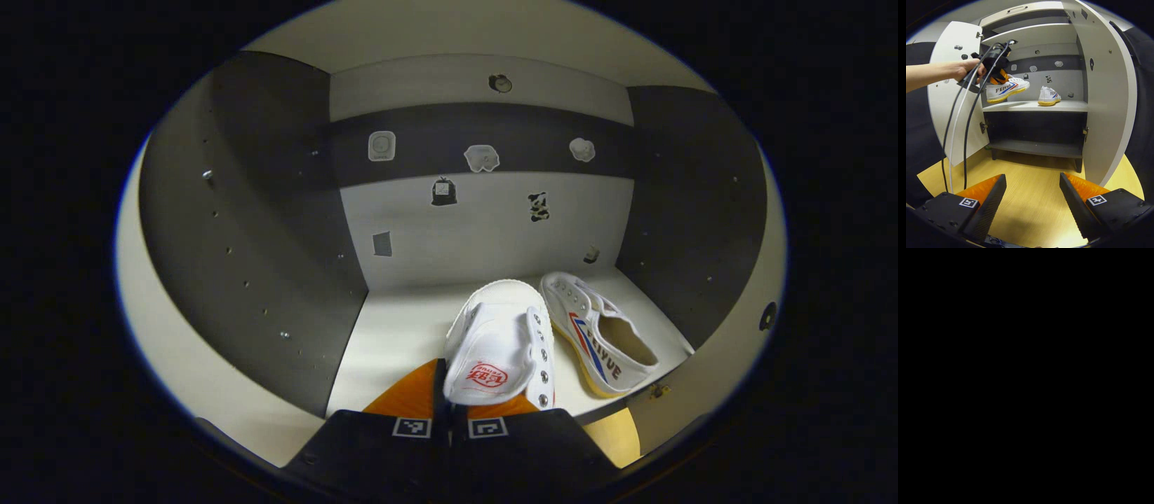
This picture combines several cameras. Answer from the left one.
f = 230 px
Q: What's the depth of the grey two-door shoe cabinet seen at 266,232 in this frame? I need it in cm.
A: Depth: 13.6 centimetres.
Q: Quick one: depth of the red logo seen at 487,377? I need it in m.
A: Looks like 0.101 metres.
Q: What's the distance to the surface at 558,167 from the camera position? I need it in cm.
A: Roughly 26.6 centimetres.
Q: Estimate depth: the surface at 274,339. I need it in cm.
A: The depth is 12.3 centimetres.
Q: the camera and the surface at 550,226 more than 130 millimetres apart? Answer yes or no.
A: yes
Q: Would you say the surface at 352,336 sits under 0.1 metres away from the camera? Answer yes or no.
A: no
